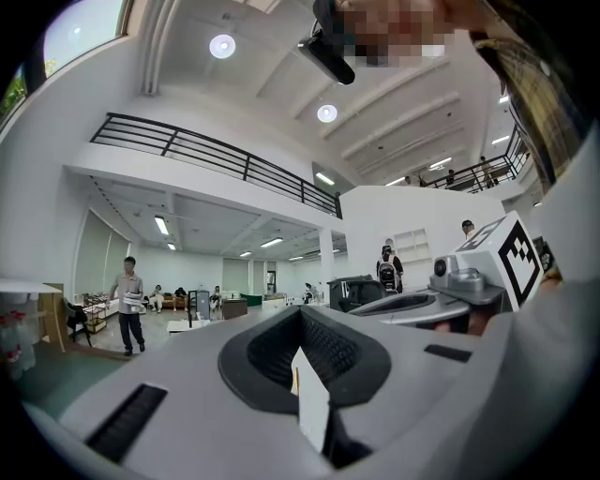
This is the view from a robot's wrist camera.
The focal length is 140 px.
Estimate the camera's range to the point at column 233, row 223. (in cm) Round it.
355 cm
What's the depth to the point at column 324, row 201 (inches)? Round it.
182 in
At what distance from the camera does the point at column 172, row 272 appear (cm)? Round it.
502 cm
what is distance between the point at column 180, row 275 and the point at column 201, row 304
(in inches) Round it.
123 in
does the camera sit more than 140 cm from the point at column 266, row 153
yes
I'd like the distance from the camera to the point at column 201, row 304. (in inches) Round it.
135 in
